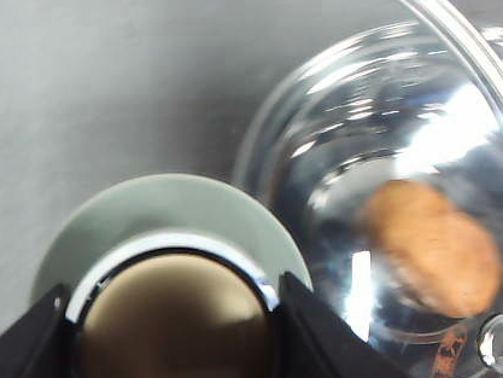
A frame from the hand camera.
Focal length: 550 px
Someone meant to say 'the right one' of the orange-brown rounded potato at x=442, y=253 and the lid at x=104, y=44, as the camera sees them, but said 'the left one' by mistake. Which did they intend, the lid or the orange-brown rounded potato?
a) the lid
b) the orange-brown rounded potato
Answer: b
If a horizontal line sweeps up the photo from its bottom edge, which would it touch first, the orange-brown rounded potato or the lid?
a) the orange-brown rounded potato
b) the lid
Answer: a
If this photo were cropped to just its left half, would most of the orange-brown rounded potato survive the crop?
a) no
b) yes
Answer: a
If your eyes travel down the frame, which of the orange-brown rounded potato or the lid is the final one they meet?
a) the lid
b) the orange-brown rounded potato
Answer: b
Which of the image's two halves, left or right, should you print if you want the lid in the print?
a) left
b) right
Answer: a
